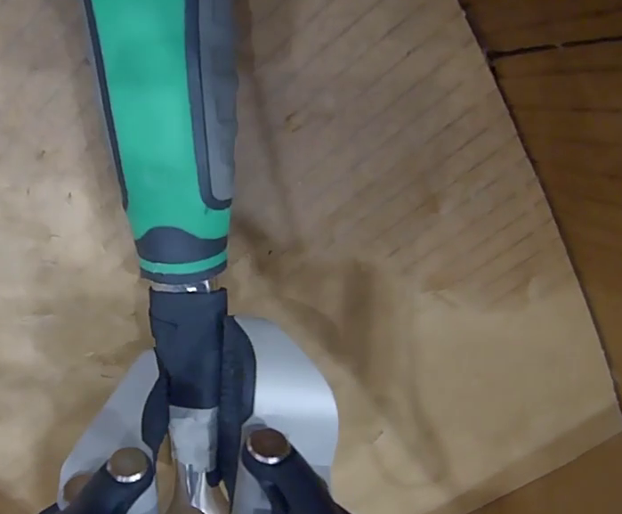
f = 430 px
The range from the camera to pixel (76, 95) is 0.096 m.
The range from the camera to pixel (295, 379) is 0.096 m.
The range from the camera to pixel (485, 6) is 0.109 m.
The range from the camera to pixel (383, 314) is 0.133 m.
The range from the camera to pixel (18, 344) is 0.110 m.
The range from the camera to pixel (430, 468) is 0.159 m.
